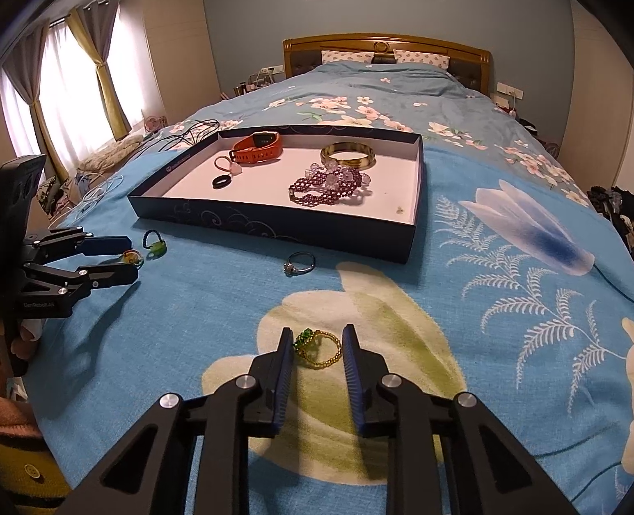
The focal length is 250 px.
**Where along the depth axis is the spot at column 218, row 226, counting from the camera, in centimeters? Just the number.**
20.0

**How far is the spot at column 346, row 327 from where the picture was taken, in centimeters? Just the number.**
11.6

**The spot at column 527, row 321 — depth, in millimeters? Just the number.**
114

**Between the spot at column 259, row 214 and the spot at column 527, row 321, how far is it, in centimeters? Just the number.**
19.4

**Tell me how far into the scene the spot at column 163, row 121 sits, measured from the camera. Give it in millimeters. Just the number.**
1898

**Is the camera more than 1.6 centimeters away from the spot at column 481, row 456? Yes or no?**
Yes.

